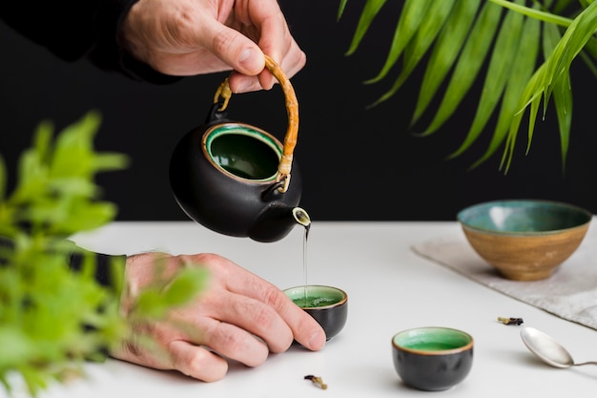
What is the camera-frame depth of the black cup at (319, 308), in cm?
133.0
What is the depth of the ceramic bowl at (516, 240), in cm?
145.0
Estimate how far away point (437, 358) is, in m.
1.20
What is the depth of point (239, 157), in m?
1.33
